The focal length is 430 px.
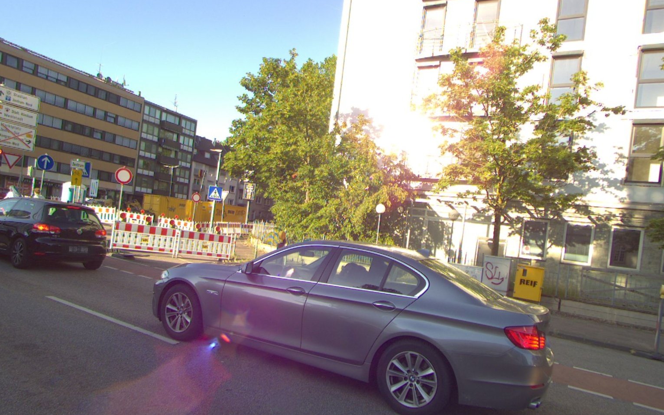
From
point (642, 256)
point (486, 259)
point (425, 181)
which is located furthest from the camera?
point (425, 181)

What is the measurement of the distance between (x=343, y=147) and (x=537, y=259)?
947 centimetres

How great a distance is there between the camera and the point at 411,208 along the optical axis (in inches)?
808

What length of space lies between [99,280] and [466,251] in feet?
49.4

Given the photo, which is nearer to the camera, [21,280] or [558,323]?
[21,280]

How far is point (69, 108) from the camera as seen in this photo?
192 feet

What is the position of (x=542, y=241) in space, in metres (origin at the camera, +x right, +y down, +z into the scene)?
(8.77, 1.39, 17.98)

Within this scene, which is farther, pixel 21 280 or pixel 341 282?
pixel 21 280

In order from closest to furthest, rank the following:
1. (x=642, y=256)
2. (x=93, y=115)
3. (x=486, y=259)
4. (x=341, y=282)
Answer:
(x=341, y=282) < (x=486, y=259) < (x=642, y=256) < (x=93, y=115)

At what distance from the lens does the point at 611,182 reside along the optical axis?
55.9 feet

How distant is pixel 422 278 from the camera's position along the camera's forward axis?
4001 mm

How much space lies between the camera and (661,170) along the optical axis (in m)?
16.4

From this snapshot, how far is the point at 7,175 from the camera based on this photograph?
51890 millimetres

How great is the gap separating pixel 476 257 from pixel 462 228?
128 cm

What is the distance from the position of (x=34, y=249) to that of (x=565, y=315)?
533 inches

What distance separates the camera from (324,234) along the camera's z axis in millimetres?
18522

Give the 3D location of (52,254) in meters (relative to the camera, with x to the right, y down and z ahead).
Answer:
(-5.80, 0.93, 8.68)

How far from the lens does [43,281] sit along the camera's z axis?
7779 mm

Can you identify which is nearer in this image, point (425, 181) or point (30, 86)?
point (425, 181)

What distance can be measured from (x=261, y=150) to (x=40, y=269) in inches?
541

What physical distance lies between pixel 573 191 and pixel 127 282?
16646 mm

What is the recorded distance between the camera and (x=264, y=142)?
62.3 feet

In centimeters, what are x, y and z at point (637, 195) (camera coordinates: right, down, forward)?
(1160, -43, 1659)
